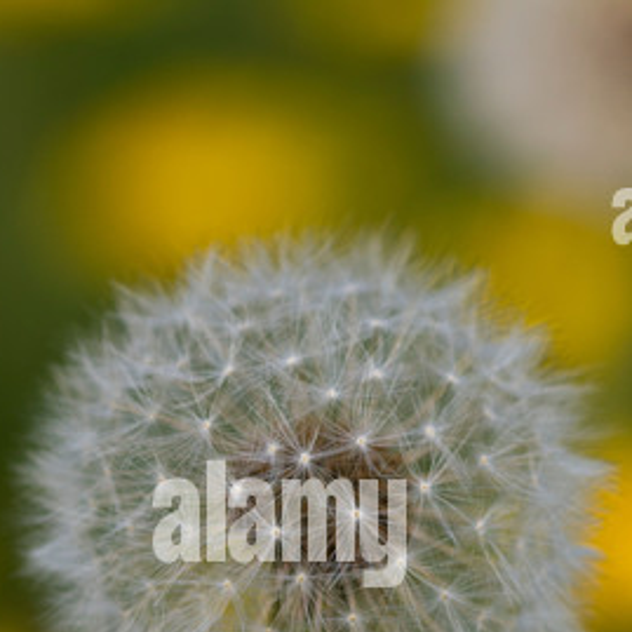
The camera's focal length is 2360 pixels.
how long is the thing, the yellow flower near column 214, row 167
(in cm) 4.0 cm
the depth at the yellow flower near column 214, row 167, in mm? 268 mm
